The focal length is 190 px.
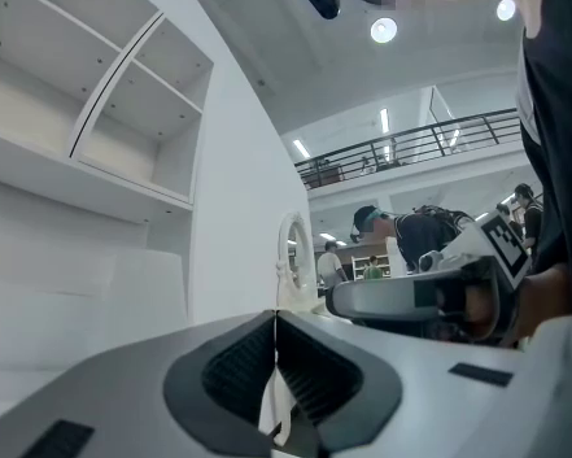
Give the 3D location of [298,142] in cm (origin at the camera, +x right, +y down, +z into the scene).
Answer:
(40.2, -253.6, 530.8)

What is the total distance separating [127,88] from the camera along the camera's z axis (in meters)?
0.347

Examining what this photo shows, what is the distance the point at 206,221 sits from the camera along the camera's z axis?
76.9 centimetres

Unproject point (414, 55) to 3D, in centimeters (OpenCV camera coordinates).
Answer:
(310.3, -397.0, 306.1)

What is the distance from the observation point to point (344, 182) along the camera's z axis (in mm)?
3831

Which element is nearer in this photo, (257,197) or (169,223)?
(169,223)

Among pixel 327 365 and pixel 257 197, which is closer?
pixel 327 365

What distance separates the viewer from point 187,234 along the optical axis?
449 mm

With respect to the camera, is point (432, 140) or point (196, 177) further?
point (432, 140)

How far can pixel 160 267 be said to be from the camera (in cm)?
27.0

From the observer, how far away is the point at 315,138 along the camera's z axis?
5.178 metres

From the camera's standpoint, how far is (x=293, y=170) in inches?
79.67

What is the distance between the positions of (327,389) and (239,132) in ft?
4.225

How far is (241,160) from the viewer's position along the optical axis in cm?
110.1

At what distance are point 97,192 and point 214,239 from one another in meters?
0.519

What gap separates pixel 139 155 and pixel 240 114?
86.9 cm

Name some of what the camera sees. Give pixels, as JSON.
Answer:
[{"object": "white shelves", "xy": [77, 75]}]

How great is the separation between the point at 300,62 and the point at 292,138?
2037mm
